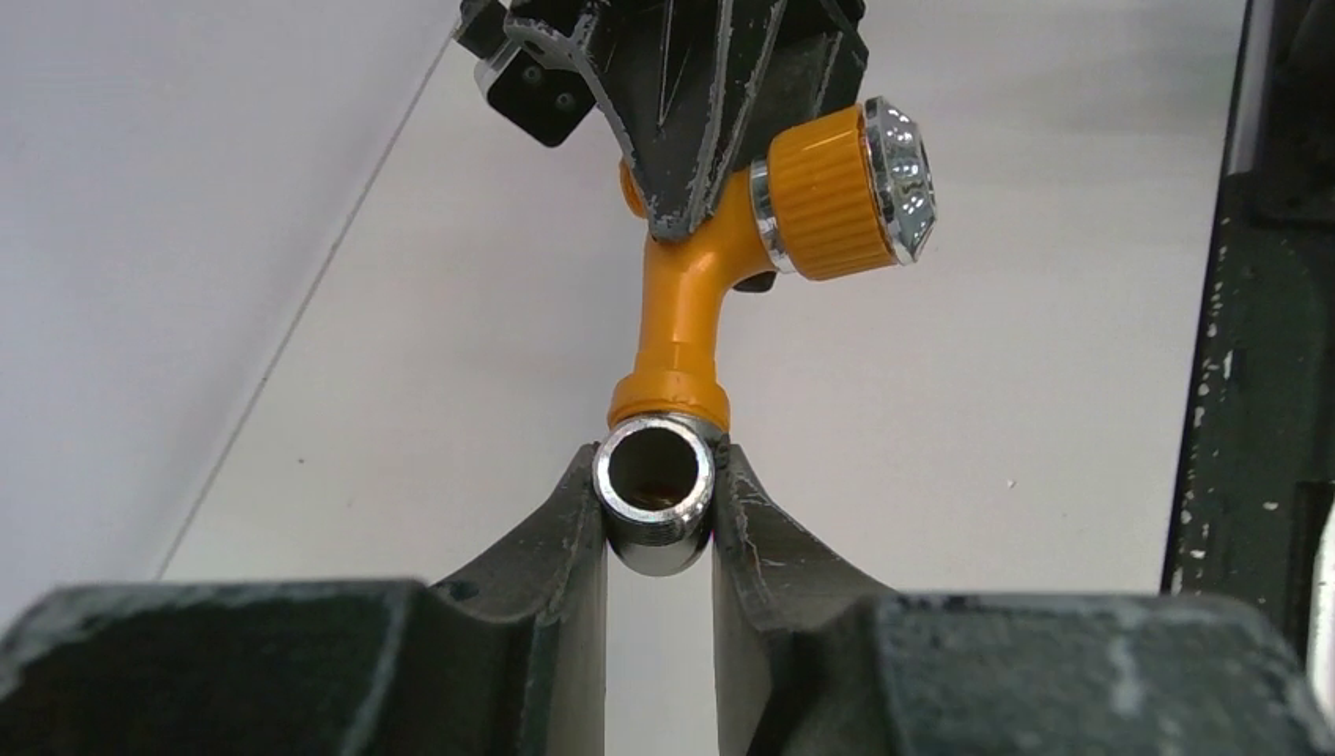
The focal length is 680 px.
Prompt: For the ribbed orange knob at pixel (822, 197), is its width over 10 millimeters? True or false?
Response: true

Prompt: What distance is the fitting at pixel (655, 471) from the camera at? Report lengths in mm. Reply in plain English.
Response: The camera sees the fitting at pixel (655, 471) at a depth of 135 millimeters.

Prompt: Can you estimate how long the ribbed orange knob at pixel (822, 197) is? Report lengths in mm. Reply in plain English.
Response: At full length, the ribbed orange knob at pixel (822, 197) measures close to 35 millimeters.

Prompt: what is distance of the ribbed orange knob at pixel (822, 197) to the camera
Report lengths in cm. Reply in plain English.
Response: Looking through the camera, the ribbed orange knob at pixel (822, 197) is about 15.0 centimeters away.

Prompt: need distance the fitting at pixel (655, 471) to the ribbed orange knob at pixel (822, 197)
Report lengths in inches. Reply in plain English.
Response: The vector from the fitting at pixel (655, 471) to the ribbed orange knob at pixel (822, 197) has a length of 2.8 inches.

